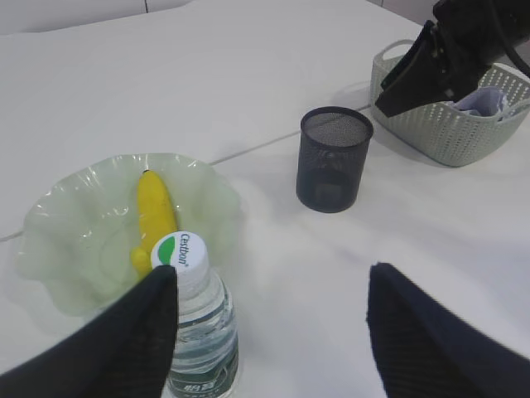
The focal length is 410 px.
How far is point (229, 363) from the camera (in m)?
0.303
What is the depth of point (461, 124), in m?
0.515
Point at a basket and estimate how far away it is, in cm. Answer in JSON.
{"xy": [455, 138], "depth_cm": 53.4}
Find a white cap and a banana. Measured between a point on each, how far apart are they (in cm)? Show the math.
White cap: pixel (180, 250), depth ≈ 23.5 cm
Banana: pixel (155, 209), depth ≈ 44.4 cm
Offset across the image ≈ 7.3 cm
Depth offset = 44.4 - 23.5 = 20.9 cm
Distance = √(offset across the image² + depth offset²) = √(7.3² + 20.9²) = 22.1 cm
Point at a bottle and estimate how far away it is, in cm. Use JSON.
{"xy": [203, 371], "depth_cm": 28.1}
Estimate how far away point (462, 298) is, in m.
0.418
